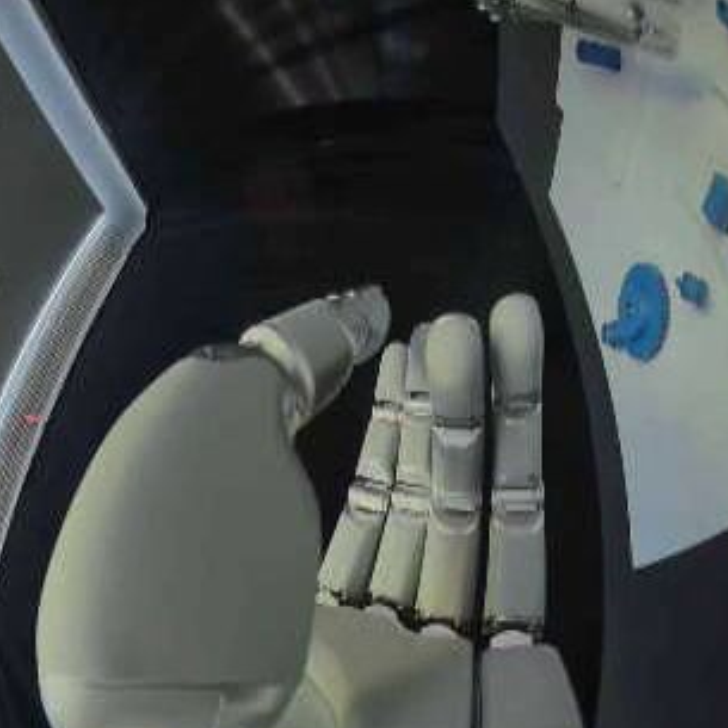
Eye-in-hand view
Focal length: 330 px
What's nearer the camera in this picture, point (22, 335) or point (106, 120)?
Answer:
point (22, 335)
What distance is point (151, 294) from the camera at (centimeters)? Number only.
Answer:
116
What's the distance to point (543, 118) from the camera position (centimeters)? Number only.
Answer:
40
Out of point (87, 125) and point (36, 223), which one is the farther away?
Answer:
point (87, 125)
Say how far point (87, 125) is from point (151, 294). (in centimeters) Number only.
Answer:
89
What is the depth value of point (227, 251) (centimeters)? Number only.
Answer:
113
